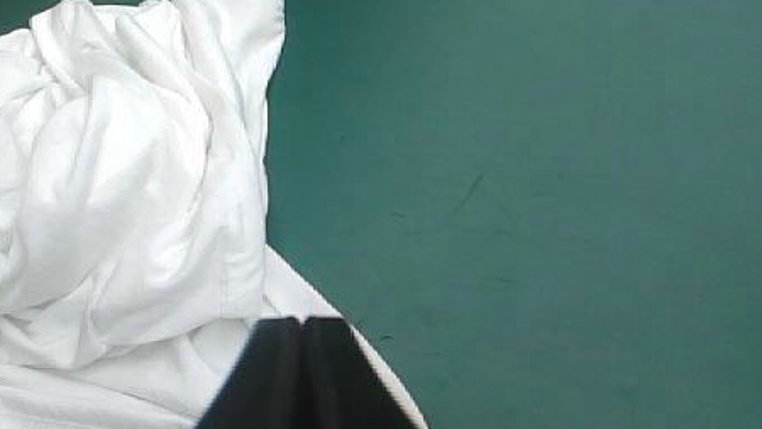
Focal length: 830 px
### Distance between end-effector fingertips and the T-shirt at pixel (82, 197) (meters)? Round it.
0.24

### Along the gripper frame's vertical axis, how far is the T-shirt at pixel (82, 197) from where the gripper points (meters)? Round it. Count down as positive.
0.06

